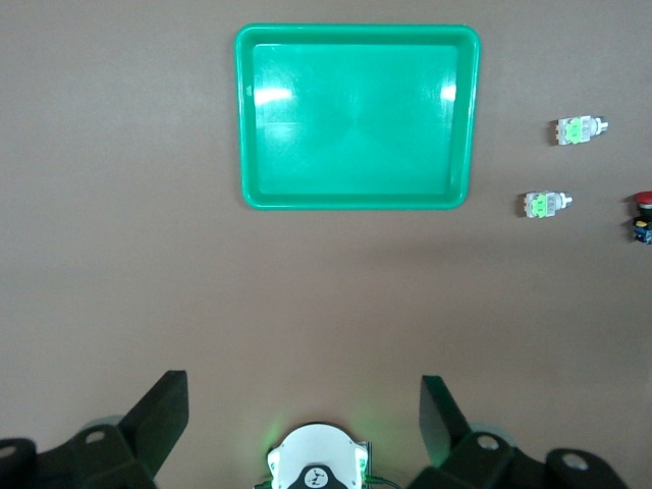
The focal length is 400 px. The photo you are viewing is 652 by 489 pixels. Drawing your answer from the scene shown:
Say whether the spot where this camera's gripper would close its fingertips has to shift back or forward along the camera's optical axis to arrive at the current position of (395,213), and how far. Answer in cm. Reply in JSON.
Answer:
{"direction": "forward", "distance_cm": 46.0}

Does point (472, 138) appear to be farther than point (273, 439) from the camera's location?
No

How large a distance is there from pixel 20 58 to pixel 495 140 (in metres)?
0.691

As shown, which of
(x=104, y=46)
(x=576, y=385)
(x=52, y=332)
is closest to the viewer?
(x=104, y=46)

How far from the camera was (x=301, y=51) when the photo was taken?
0.554 meters

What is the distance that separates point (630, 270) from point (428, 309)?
34.9 centimetres

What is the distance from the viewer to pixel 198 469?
750 mm

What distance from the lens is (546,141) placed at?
1.972ft

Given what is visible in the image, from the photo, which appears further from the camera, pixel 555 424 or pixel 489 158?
pixel 555 424

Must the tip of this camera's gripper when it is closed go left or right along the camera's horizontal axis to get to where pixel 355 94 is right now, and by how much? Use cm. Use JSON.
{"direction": "right", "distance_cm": 4.8}

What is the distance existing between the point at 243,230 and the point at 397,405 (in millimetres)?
423

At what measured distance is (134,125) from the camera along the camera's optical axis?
0.576 m

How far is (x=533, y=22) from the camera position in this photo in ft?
1.819

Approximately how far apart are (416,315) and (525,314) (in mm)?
191

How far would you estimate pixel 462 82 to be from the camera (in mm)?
563

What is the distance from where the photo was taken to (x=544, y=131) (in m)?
0.597

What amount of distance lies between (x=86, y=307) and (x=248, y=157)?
37.5cm

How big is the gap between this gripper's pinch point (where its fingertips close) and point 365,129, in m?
0.489

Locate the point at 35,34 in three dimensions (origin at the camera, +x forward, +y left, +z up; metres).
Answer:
(0.539, 0.403, 0.295)

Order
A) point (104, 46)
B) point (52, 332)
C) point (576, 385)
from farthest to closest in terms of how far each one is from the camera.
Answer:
point (576, 385) → point (52, 332) → point (104, 46)

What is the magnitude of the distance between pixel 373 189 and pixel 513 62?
0.892 feet

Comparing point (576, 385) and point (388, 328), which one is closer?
point (388, 328)

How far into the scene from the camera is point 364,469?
0.740 metres

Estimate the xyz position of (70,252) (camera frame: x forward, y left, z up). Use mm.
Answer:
(625, 412, -5)

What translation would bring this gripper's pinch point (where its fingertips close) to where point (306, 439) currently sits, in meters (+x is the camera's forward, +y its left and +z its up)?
(0.549, 0.032, -0.284)

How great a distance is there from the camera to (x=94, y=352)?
67.5cm

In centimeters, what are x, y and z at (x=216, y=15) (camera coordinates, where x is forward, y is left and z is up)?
(53.9, 15.5, 32.1)
